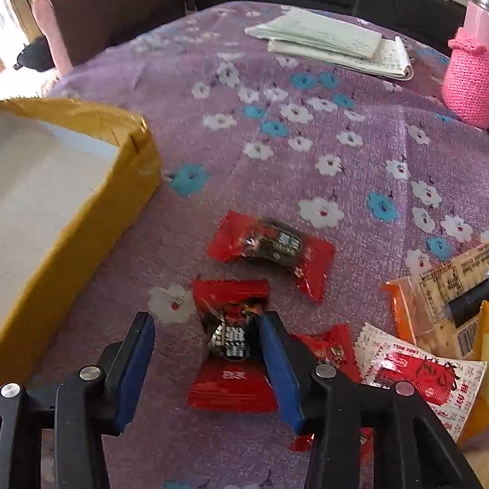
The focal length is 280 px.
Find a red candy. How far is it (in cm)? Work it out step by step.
Location: (242, 235)
Edges: (219, 227), (327, 274)
Size in pixels = sqrt((327 - 219)^2 + (274 - 227)^2) = 118 px
Actual size ≈ 6.2 cm
Distance = focal length * actual size / size in pixels = 280 * 6.2 / 118 = 14.7 cm
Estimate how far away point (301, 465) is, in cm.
9.3
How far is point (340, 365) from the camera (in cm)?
10.5
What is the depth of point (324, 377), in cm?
7.1
